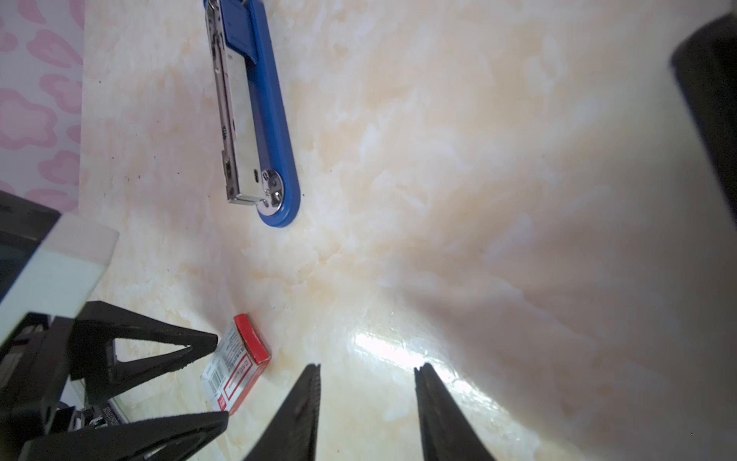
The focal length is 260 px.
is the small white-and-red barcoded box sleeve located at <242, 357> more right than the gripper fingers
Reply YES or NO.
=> NO.
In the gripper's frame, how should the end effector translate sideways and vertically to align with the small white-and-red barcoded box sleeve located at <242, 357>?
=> Left 86mm; down 69mm.
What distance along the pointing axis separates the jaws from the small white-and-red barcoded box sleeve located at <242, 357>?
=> 64mm.
